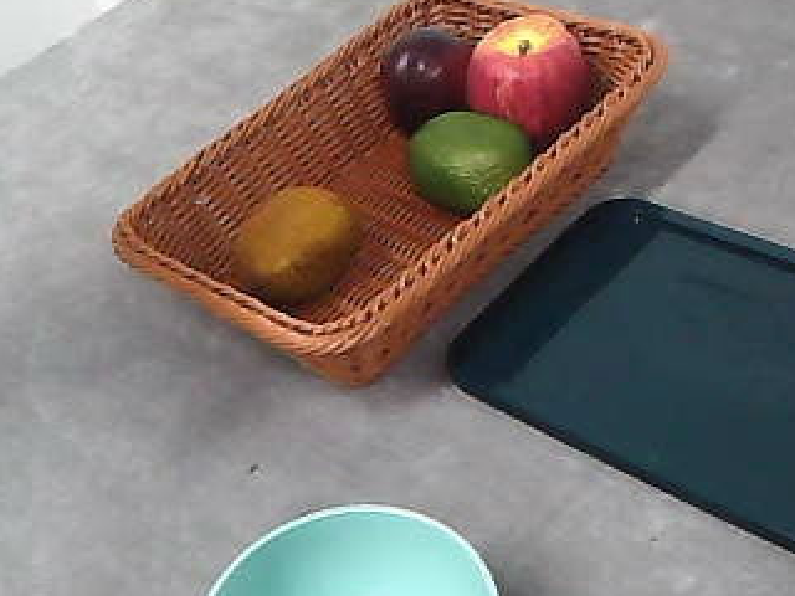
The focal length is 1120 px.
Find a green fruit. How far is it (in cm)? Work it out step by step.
Location: (470, 157)
Edge pixels: (422, 196), (500, 119)
Size in the image = sqrt((500 - 422)**2 + (196 - 119)**2) = 110 px
True size ~ 5.9 cm
Depth = focal length * true size / size in the image = 1120 * 5.9 / 110 = 60.1 cm
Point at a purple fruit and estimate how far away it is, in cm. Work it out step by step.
Location: (426, 75)
Edge pixels: (383, 87), (464, 66)
Size in the image = sqrt((464 - 383)**2 + (87 - 66)**2) = 84 px
True size ~ 5.1 cm
Depth = focal length * true size / size in the image = 1120 * 5.1 / 84 = 68.0 cm
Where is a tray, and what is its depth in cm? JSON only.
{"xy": [783, 398], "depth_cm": 51.5}
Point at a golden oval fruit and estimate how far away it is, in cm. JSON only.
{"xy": [299, 242], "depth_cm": 59.3}
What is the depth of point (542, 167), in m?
0.575
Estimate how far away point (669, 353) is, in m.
0.547
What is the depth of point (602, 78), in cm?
64.2
